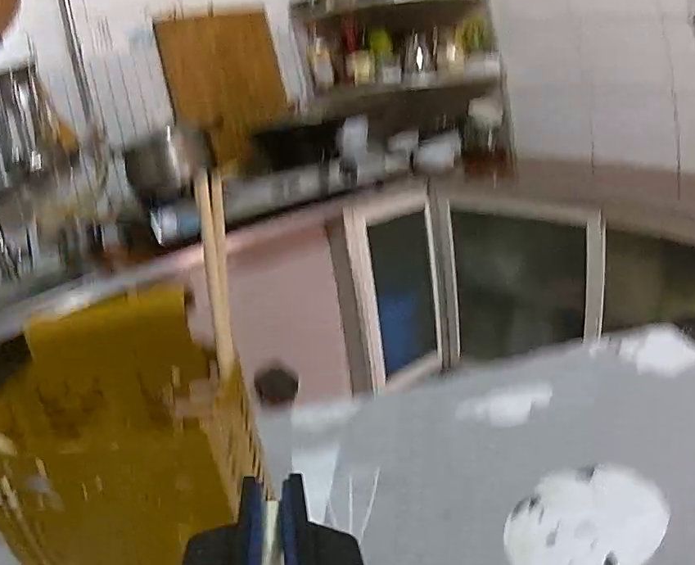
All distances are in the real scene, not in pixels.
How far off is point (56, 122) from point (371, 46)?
112.3cm

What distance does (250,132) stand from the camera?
1417 mm

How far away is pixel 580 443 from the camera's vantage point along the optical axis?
32.3 centimetres

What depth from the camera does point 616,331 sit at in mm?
1154

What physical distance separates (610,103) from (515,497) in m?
1.589

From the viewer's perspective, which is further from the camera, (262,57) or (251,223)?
(262,57)

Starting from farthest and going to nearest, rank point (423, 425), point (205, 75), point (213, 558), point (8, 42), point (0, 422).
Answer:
1. point (205, 75)
2. point (8, 42)
3. point (423, 425)
4. point (0, 422)
5. point (213, 558)

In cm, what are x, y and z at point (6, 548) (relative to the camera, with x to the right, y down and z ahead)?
(-24.7, 19.0, 26.8)

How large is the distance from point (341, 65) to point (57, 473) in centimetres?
181.8

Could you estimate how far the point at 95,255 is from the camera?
3.998 feet

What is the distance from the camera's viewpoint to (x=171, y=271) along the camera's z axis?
102.3cm

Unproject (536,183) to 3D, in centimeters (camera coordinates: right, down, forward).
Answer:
(50.0, -27.0, 125.0)

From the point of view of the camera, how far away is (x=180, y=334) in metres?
0.253

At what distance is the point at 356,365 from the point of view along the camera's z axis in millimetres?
1477

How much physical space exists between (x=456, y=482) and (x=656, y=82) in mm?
1559

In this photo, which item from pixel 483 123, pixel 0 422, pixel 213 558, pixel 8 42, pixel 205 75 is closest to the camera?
pixel 213 558

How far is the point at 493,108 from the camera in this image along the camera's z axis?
173.9 centimetres

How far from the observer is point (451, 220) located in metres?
1.465

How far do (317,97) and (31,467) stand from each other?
181.4cm

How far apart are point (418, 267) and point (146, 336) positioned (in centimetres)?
130.0

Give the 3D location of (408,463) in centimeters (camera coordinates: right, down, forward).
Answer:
(4.4, 12.2, 32.9)

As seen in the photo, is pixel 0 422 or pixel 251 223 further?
pixel 251 223

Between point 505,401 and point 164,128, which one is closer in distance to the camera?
point 505,401
